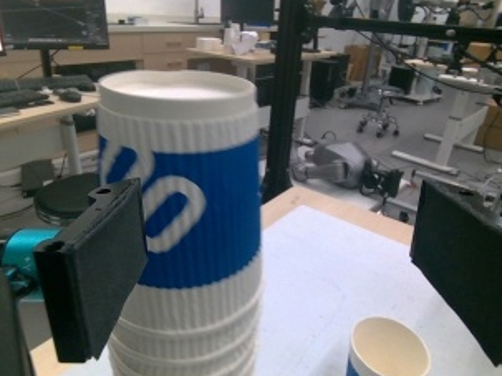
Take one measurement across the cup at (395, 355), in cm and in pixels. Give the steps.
Physical size ≈ 7.8 cm
Opposite edges: (350, 355), (428, 355)
Size in pixels = 428 - 350 = 78 px
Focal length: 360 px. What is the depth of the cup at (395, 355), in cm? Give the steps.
Distance from the camera = focal length * physical size / size in pixels = 360 * 7.8 / 78 = 36.0 cm
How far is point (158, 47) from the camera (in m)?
2.758
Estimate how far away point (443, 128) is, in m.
3.591
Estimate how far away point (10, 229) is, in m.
1.721
